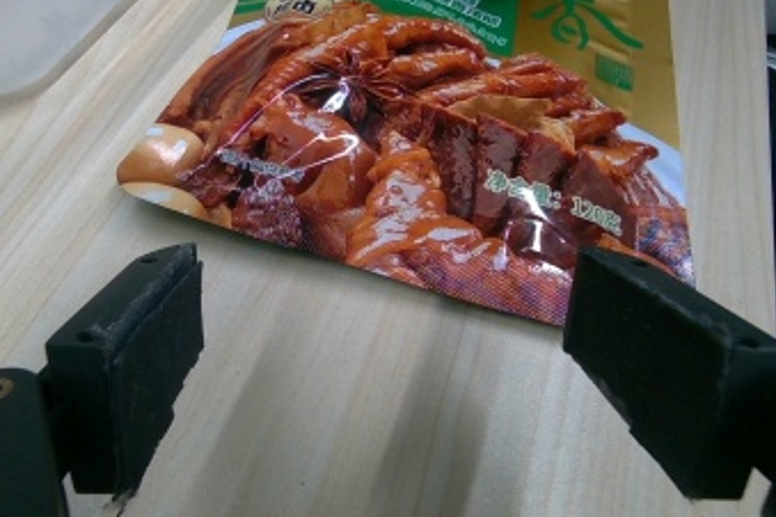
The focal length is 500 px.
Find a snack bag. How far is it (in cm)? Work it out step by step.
Pixel: (392, 133)
Edge pixels: (136, 146), (669, 146)
Size in the image = 669 − 136 = 533 px
Actual size ≈ 17.0 cm
Distance = focal length × actual size / size in the image = 500 × 17.0 / 533 = 15.9 cm
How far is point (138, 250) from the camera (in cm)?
13.8
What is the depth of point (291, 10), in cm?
16.8
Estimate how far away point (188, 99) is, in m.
0.15
